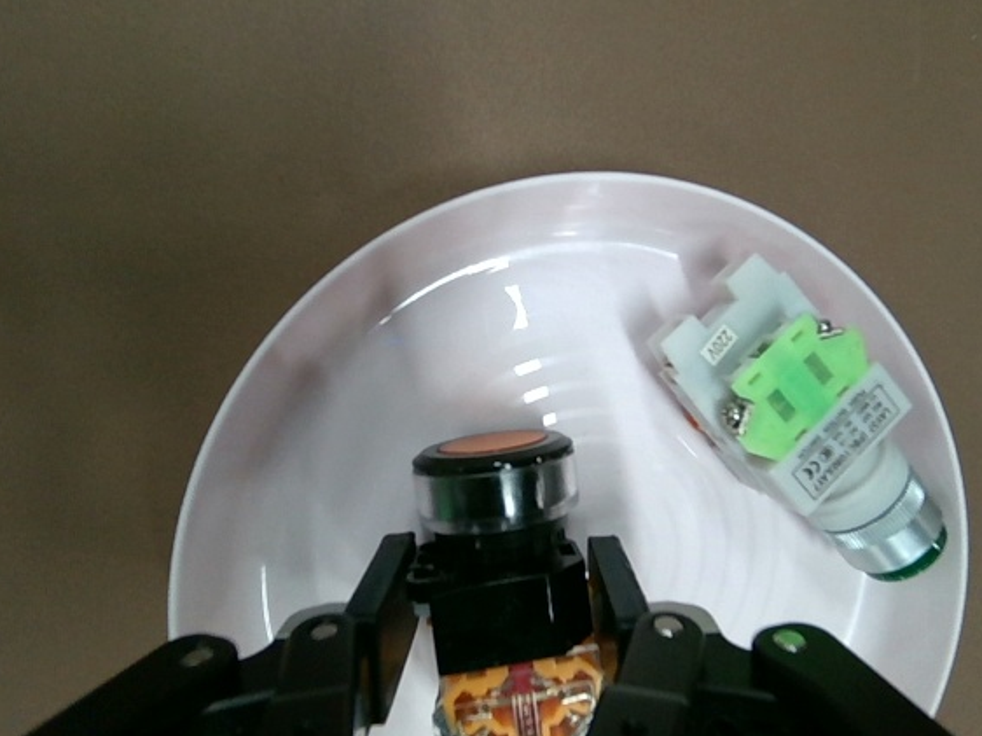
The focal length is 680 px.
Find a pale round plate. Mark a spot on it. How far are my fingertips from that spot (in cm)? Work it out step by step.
Where the fingertips would meet: pixel (502, 570), depth: about 16.4 cm
Pale round plate: pixel (502, 312), depth: about 15.9 cm
Forward = object depth - fingertip depth = 15.9 - 16.4 = -0.5 cm
Right of the fingertips: about 0.0 cm
Down from the fingertips: about -6.3 cm
Total distance = sqrt(forward^2 + right^2 + down^2) = sqrt((-0.5)^2 + 0.0^2 + (-6.3)^2) = 6.3 cm
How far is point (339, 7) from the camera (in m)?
0.15
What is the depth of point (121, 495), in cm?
14.7
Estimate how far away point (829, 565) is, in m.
0.18
